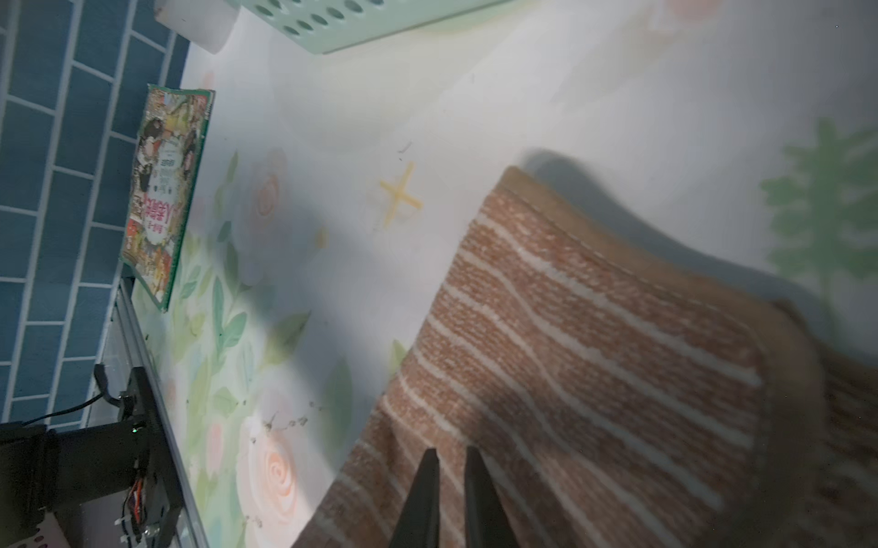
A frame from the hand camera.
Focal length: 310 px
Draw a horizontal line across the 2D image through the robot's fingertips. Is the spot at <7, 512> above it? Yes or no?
no

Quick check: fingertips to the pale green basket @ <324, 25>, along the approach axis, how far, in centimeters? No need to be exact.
14 centimeters

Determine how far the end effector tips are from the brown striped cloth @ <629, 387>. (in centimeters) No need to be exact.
6 centimeters

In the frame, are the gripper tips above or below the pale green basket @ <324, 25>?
below

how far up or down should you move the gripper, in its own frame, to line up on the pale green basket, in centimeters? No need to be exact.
13 centimeters up

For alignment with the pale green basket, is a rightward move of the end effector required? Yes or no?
no

